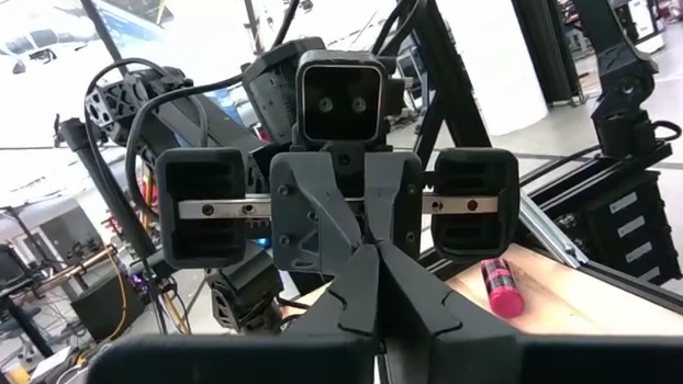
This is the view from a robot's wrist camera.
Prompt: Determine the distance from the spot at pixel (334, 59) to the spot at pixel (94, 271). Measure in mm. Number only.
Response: 5295

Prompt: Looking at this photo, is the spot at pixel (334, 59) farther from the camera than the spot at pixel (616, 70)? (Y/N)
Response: N.

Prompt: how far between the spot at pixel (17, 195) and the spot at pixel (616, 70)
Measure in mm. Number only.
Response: 5292

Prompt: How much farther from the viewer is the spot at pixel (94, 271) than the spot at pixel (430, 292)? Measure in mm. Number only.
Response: 4312

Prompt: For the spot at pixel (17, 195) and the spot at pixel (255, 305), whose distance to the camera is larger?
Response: spot at pixel (17, 195)

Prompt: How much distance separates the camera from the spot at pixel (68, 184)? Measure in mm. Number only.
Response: 4265

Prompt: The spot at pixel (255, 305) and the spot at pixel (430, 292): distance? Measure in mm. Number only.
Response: 418

